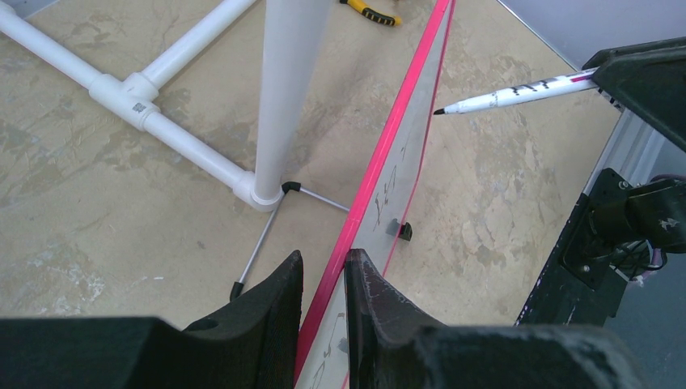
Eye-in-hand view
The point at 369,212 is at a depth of 0.16 m.
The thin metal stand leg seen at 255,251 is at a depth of 0.40 m.
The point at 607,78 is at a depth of 0.17 m.
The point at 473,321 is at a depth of 0.45 m.
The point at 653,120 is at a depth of 0.17 m.
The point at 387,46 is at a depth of 0.52 m.
